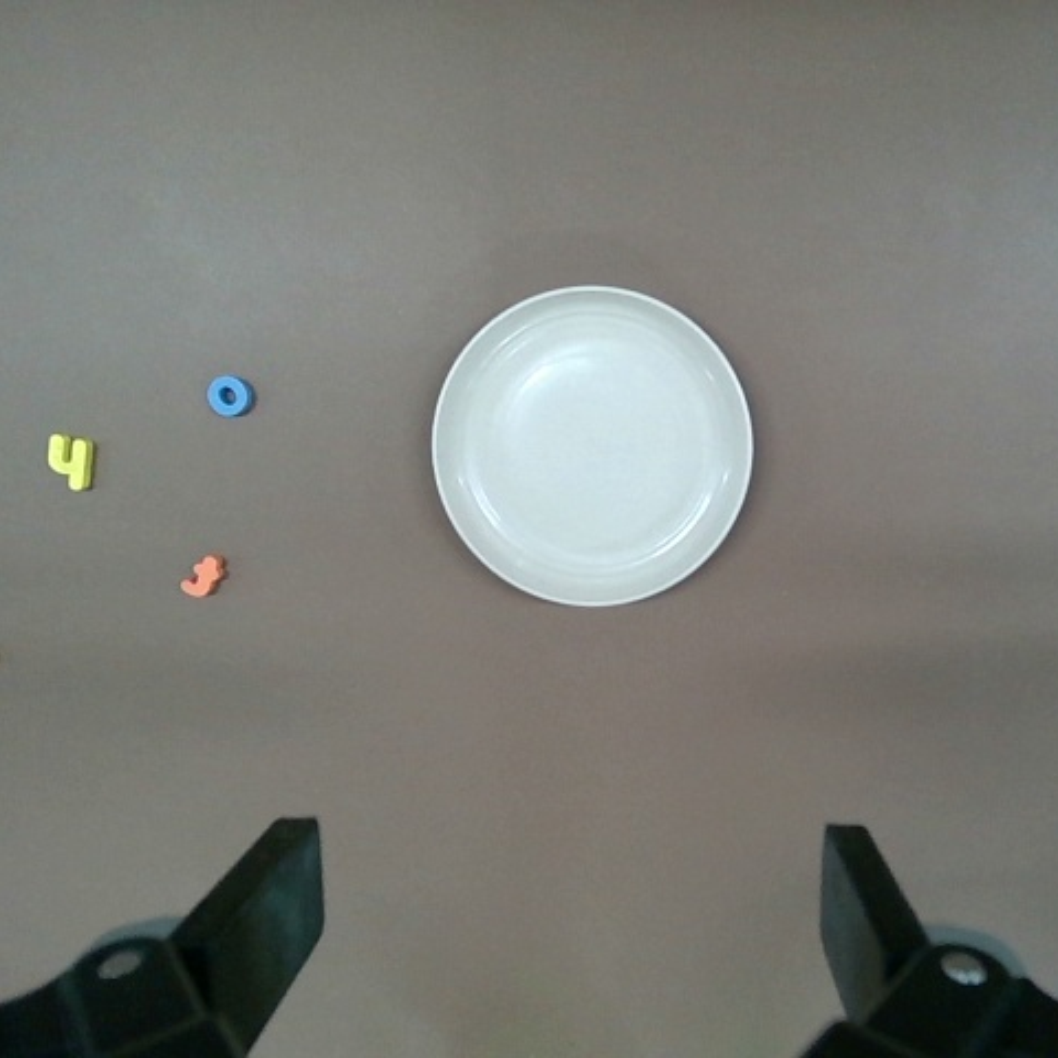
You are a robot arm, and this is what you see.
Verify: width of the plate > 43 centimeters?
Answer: no
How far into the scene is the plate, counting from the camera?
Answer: The estimated depth of the plate from the camera is 55 centimeters.
